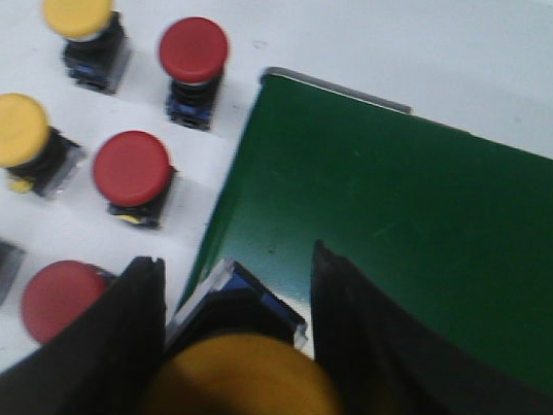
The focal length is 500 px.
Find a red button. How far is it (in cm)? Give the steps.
Location: (193, 50)
Edge pixels: (160, 50), (228, 50)
Apparent size = 228 - 160 = 68 px
Physical size ≈ 3.5 cm
Distance = focal length * physical size / apparent size = 500 * 3.5 / 68 = 25.7 cm
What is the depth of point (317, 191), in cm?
25.1
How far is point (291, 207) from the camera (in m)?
0.25
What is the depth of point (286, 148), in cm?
25.7
